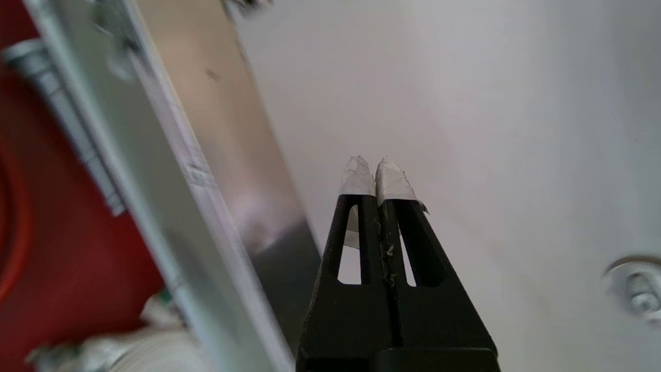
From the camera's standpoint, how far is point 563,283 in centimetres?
32.1

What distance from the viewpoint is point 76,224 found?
66.6cm

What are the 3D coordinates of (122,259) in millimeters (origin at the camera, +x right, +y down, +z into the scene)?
(-402, 142, 724)

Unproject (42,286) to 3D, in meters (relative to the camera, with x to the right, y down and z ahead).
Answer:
(-0.490, 0.171, 0.641)

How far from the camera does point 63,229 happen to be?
2.124ft

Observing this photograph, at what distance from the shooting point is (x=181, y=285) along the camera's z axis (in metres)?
0.603

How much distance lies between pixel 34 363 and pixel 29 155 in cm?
34.4

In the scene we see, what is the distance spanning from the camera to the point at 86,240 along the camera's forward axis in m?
0.687

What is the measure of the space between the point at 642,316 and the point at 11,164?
77.6 centimetres

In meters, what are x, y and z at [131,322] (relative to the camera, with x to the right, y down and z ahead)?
(-0.383, 0.263, 0.719)

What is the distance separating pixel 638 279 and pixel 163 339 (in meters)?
0.680

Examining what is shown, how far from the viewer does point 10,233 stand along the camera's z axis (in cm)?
55.6

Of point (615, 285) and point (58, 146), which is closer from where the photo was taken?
point (615, 285)

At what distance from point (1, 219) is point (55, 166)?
0.124 metres

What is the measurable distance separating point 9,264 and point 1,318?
4.61 inches

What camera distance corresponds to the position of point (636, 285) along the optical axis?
0.950ft

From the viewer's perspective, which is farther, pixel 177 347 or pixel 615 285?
pixel 177 347

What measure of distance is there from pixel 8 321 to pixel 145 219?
0.303 meters

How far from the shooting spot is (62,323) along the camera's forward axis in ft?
2.152

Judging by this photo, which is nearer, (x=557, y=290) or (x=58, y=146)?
(x=557, y=290)

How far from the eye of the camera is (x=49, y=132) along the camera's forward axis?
24.33 inches
